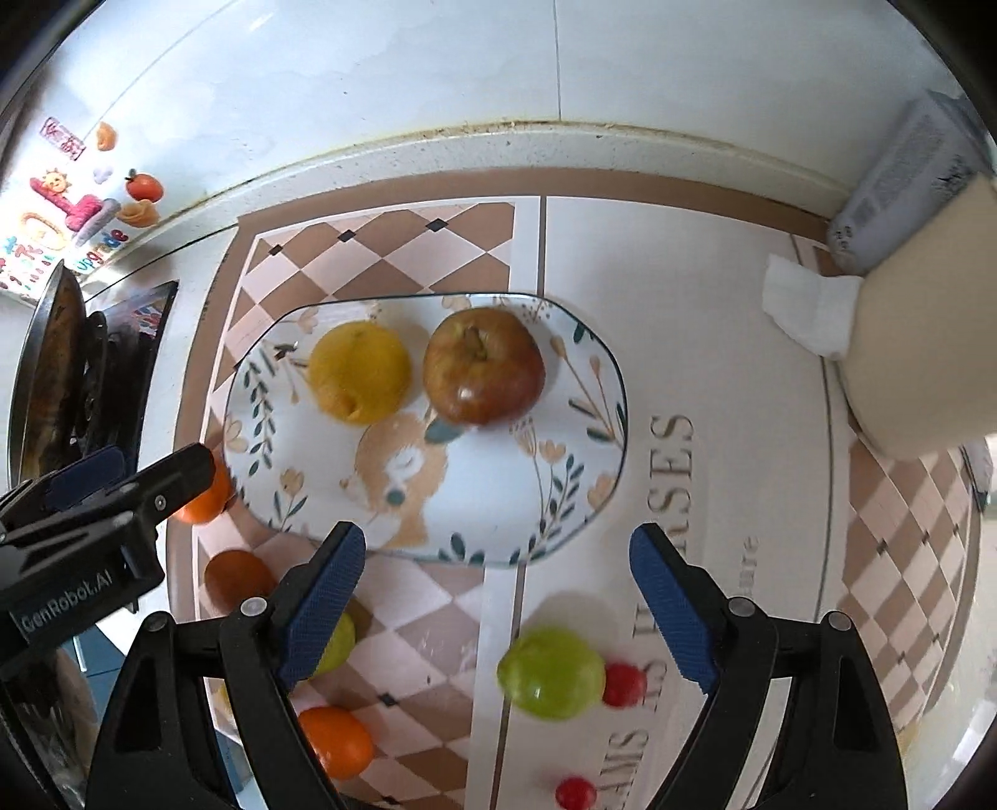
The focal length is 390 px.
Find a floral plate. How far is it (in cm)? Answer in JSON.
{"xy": [506, 493], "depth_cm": 22.4}
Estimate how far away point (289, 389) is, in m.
0.26
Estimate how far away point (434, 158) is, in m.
0.27
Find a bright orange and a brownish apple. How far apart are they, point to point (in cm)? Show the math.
Bright orange: pixel (330, 732), depth ≈ 17.8 cm
Brownish apple: pixel (483, 367), depth ≈ 18.3 cm
Gap across the image ≈ 25.8 cm
Depth gap = 18.3 − 17.8 = 0.5 cm
Distance = √(gap across the image² + depth gap²) = √(25.8² + 0.5²) = 25.8 cm
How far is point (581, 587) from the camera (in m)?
0.21
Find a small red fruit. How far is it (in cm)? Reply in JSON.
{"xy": [624, 690], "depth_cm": 17.6}
